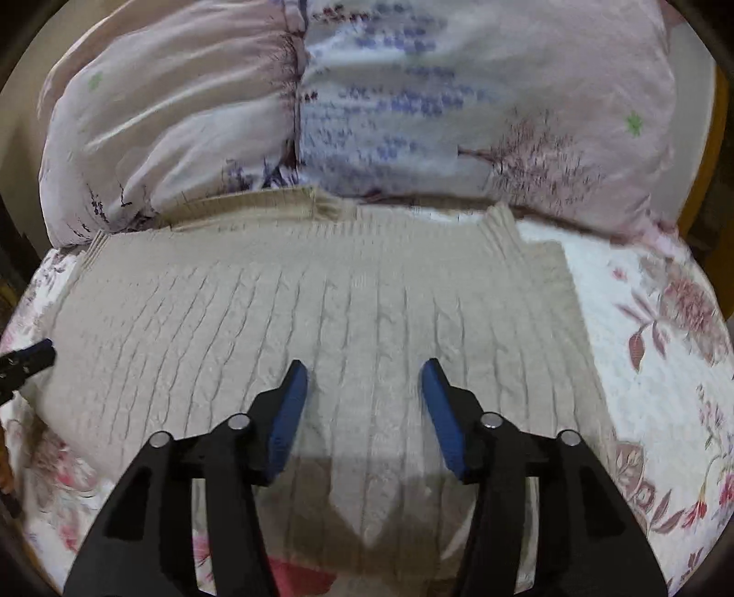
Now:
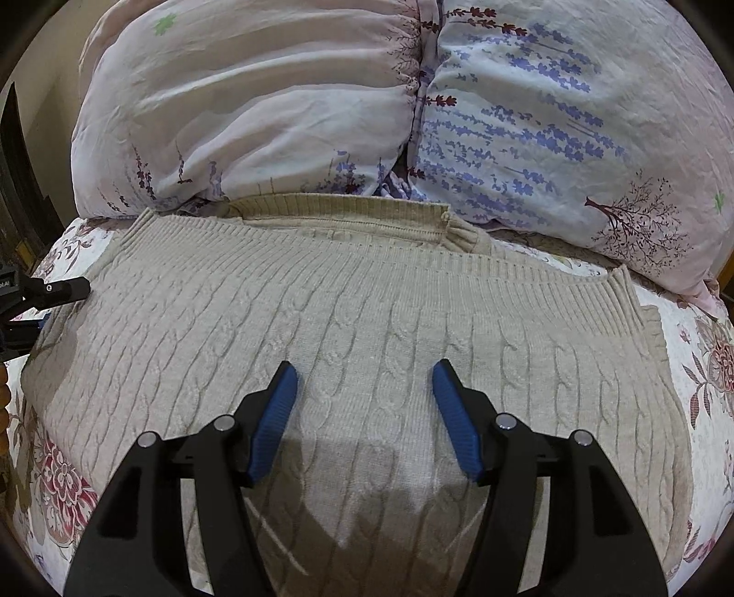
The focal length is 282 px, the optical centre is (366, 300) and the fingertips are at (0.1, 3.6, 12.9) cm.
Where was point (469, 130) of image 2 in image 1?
[329, 116]
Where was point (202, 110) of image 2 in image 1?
[130, 147]
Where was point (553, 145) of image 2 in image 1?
[408, 107]
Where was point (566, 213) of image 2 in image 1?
[439, 168]
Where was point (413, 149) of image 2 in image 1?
[297, 142]
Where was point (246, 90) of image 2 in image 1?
[158, 125]
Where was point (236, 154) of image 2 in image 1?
[157, 176]
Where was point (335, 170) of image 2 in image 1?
[227, 175]
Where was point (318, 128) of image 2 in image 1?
[210, 144]
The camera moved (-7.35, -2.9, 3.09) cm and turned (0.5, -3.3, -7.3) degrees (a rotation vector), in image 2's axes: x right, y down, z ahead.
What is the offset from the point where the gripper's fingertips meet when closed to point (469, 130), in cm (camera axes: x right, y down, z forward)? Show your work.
Match in image 1: (329, 116)
Lens distortion: too large to triangulate
Estimated depth ≈ 16.9 cm
Right of the camera ≈ 7.5 cm
Down from the camera ≈ -12.4 cm
Offset = (right, down, depth) - fingertips = (7.5, -12.4, 16.9) - (0.1, 3.6, 12.9) = (7.4, -16.0, 4.0) cm
Between the fingers? no
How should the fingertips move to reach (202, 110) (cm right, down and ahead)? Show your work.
Match in image 1: (130, 147)
Lens distortion: too large to triangulate
Estimated depth ≈ 15.5 cm
Right of the camera ≈ -12.8 cm
Down from the camera ≈ -14.8 cm
Offset = (right, down, depth) - fingertips = (-12.8, -14.8, 15.5) - (0.1, 3.6, 12.9) = (-12.9, -18.4, 2.6) cm
Between the fingers? no
